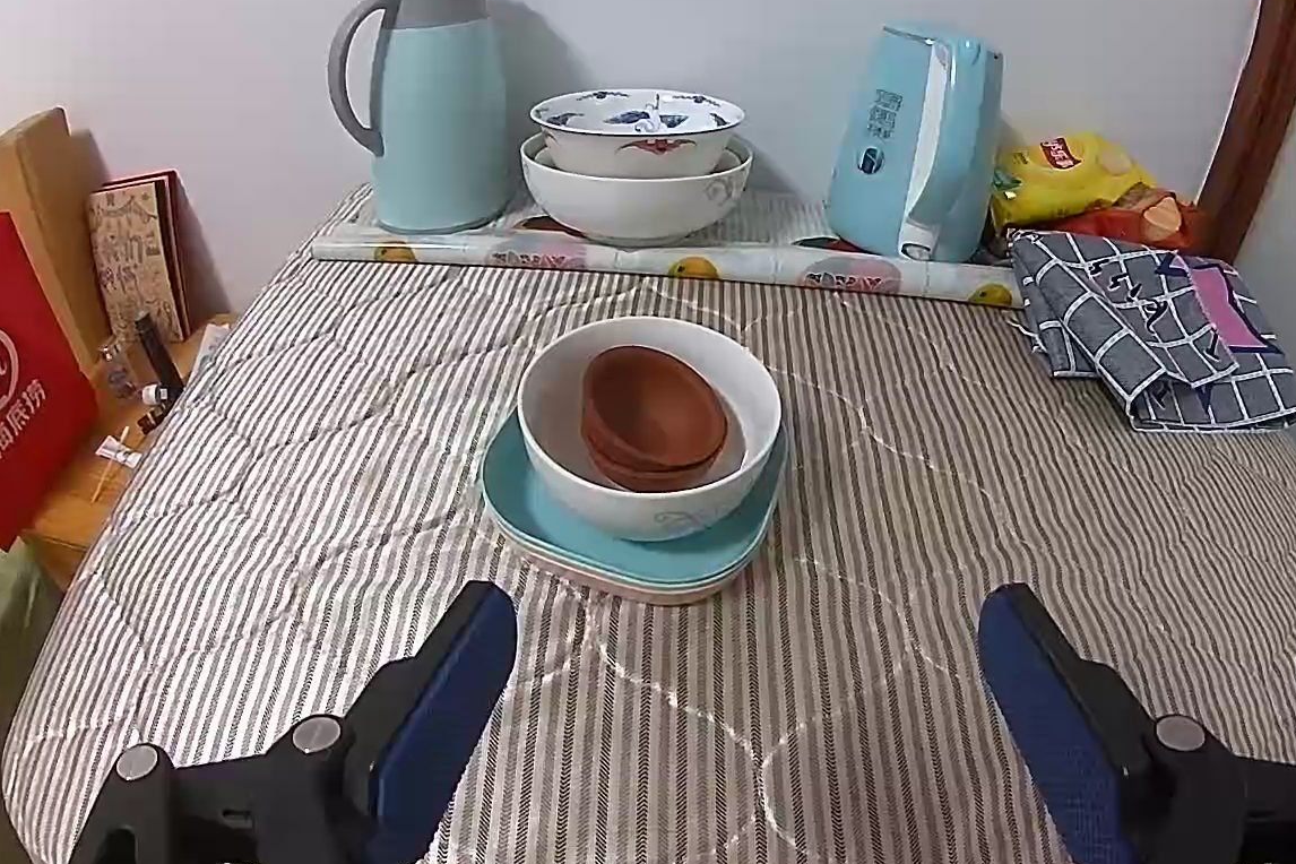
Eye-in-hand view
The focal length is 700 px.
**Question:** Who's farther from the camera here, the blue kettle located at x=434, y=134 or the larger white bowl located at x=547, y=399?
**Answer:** blue kettle

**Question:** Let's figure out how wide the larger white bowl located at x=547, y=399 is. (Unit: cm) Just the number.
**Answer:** 11.8

